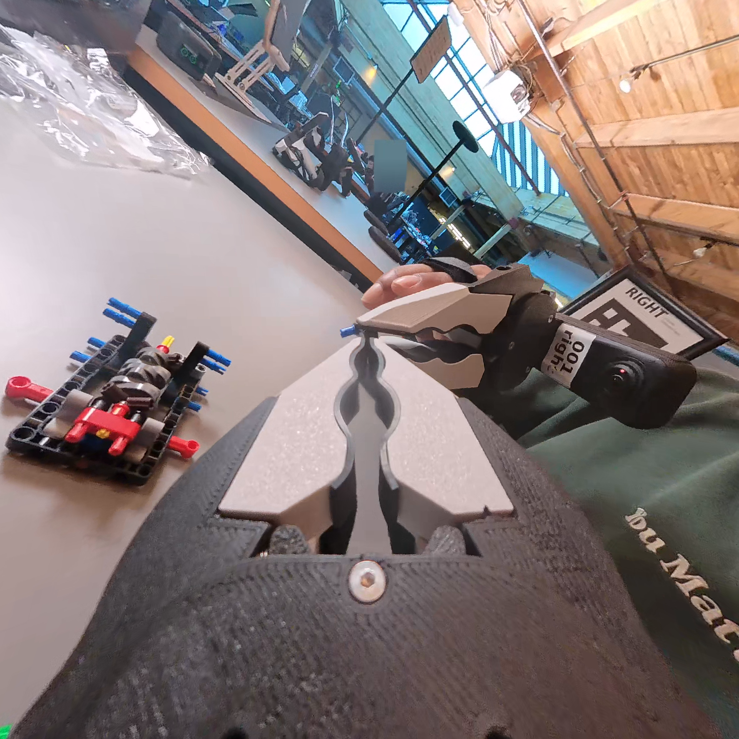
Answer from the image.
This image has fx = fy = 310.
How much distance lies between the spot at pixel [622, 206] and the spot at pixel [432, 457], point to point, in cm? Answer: 622.7 cm
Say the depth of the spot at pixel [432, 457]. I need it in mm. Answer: 77 mm
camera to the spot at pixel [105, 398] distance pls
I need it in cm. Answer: 15.1 cm
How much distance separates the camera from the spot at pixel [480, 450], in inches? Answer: 3.1 in
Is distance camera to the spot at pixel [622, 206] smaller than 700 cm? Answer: yes
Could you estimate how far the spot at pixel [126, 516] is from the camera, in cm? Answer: 14.7 cm
